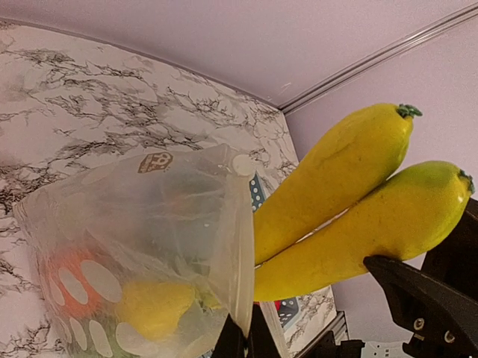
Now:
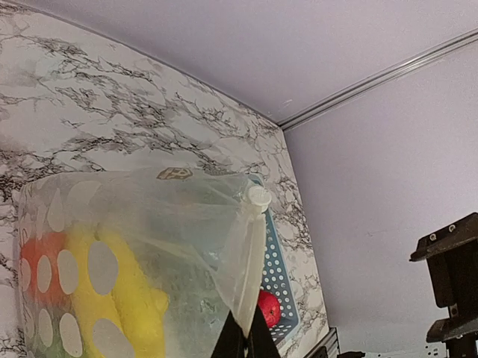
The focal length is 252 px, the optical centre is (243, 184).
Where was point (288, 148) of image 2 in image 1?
[290, 132]
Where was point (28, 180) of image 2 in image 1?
[26, 191]
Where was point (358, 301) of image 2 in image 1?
[365, 285]
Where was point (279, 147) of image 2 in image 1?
[280, 131]
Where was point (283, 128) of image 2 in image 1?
[284, 112]
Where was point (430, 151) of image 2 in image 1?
[435, 131]
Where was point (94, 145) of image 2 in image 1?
[87, 150]
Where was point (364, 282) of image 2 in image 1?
hidden
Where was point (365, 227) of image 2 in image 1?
hidden
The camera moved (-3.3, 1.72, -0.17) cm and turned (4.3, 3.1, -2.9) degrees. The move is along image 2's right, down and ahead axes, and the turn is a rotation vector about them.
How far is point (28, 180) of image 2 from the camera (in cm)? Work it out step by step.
In image 1: (26, 191)
Lens distortion: too large to triangulate
Depth ≈ 22.3 cm
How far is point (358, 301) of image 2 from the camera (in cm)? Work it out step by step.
In image 1: (365, 285)
Lens distortion: too large to triangulate
Depth ≈ 66.6 cm
